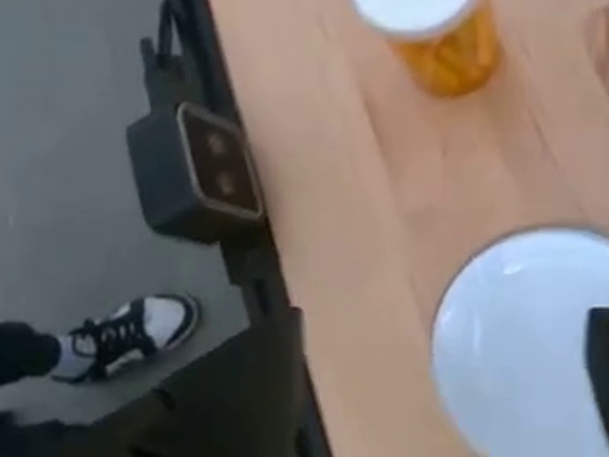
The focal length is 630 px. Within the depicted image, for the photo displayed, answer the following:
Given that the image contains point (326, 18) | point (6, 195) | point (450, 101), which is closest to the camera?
point (450, 101)

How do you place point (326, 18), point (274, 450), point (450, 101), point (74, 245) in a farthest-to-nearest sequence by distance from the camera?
1. point (74, 245)
2. point (326, 18)
3. point (450, 101)
4. point (274, 450)

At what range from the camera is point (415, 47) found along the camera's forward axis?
8.26 inches

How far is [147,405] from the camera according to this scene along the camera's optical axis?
0.073 meters

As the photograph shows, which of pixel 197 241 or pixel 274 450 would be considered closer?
pixel 274 450

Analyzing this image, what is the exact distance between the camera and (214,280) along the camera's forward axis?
4.138 ft

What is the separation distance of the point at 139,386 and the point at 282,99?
1085mm

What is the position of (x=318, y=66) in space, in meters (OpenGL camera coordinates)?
(0.007, 0.073, -0.283)

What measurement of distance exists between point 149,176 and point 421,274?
0.361ft

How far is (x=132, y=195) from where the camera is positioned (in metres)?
1.382

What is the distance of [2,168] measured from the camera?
1563mm

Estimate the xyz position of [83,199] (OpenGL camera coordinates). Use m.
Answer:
(-0.471, 0.063, -1.438)

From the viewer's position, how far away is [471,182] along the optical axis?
245 millimetres

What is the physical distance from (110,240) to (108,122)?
0.266 m

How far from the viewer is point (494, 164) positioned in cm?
24.2

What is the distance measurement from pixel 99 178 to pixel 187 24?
1176mm

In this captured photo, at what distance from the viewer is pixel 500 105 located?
245 mm

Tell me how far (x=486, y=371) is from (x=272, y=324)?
5.0 centimetres

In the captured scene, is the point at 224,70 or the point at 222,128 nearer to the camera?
the point at 222,128

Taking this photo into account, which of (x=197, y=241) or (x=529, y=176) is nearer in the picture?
(x=529, y=176)

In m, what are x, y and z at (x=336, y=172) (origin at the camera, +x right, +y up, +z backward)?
(0.015, 0.024, -0.271)

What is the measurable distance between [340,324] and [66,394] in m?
1.214

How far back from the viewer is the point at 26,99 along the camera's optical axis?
1.570m
